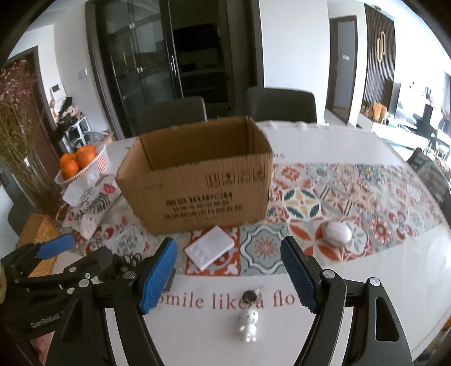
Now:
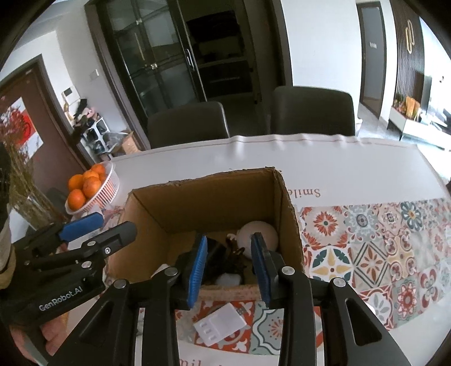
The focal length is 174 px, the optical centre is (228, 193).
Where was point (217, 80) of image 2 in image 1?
[193, 89]
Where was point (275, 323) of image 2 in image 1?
[260, 244]
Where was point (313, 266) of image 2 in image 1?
[285, 200]
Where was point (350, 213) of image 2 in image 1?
[311, 168]
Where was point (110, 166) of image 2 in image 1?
[102, 145]
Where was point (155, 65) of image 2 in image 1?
[141, 68]
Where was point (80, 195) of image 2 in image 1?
[74, 164]
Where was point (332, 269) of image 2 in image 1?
[301, 202]
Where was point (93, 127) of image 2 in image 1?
[76, 125]
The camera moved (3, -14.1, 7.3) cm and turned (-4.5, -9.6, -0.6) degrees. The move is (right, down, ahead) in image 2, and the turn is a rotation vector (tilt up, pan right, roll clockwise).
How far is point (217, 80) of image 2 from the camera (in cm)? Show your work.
Same point in image 1: (193, 89)
Lens distortion: too large to triangulate
Depth by eye: about 263.4 cm
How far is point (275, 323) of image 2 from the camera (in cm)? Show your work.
Same point in image 1: (260, 244)
Lens distortion: too large to triangulate
Depth by eye: about 21.2 cm
